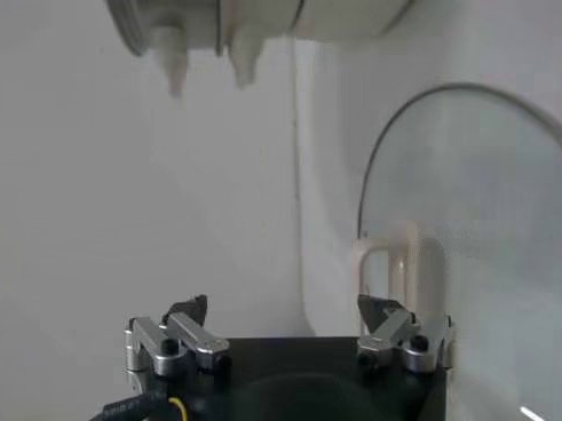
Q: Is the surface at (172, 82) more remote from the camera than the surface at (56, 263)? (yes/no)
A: no
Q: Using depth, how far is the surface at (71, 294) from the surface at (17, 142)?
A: 10.8 inches
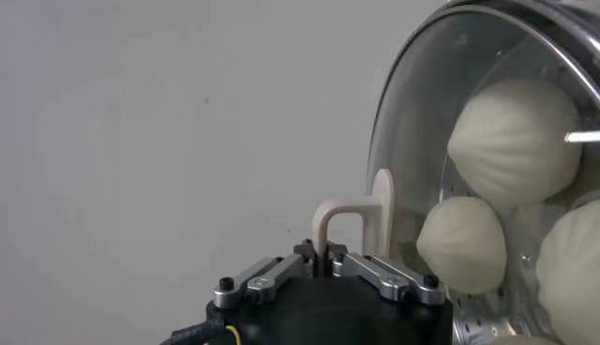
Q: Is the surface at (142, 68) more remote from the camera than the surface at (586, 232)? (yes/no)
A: yes
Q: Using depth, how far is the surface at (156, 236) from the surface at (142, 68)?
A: 11.4 inches
